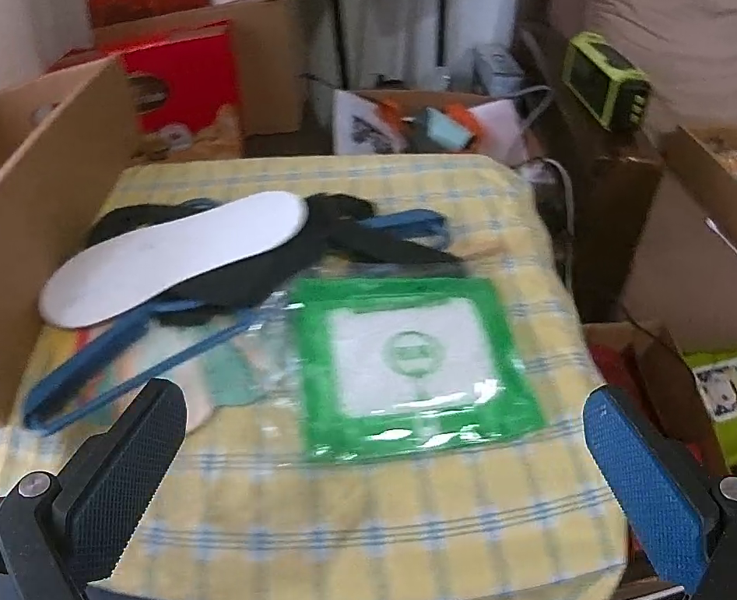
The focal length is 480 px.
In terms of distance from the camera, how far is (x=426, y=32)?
40.91 inches

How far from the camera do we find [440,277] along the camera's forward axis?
12.97 inches

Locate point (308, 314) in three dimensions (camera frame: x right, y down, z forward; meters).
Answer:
(-0.039, 0.010, 0.310)

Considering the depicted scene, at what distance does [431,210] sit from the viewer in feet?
1.241

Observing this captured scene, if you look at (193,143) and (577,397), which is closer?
(577,397)

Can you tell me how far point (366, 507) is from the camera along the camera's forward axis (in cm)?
23.5

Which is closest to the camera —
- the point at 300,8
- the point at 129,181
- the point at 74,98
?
the point at 74,98

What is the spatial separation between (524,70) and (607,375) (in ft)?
2.318

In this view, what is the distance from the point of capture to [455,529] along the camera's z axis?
0.734ft

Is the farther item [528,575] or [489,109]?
[489,109]

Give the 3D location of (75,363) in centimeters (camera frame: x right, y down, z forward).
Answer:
(-19.6, 4.8, 27.5)

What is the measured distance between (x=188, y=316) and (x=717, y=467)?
570 mm

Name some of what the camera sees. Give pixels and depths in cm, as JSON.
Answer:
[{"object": "yellow checked cloth", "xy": [367, 507], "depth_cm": 23.5}, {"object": "white insole", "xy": [173, 258], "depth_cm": 33.2}, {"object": "green radio", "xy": [605, 82], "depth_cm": 51.3}, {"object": "green-edged plastic pouch", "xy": [414, 359], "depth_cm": 28.7}, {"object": "green container", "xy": [733, 406], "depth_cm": 56.5}, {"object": "blue strap", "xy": [82, 369], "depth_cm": 27.6}]

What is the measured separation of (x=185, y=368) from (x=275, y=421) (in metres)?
0.072

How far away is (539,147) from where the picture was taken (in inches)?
30.56

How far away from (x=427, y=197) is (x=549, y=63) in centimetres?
50.7

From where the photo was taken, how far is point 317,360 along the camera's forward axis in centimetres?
28.9

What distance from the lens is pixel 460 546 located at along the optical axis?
0.712 feet
